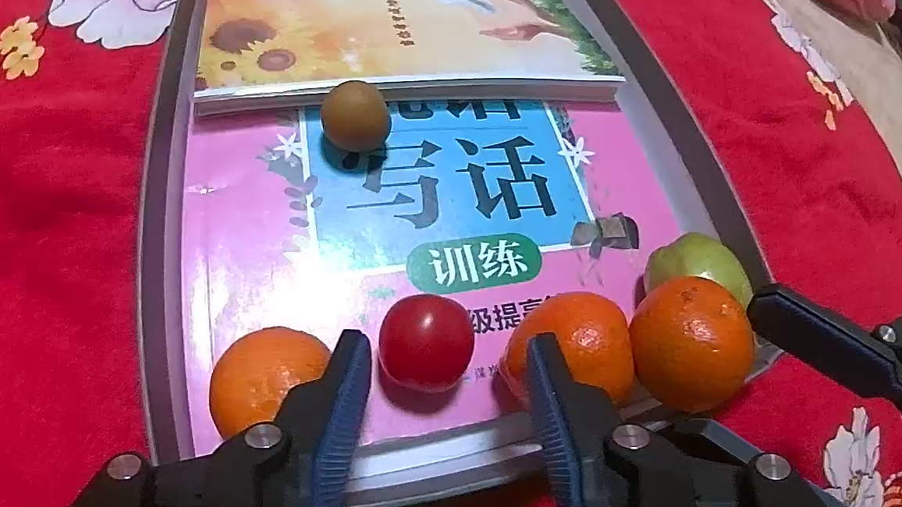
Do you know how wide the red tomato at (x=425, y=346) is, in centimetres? About 2.7 cm.
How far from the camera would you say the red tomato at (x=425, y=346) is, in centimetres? About 13.0 cm.
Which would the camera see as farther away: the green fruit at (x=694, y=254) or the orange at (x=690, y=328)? The green fruit.
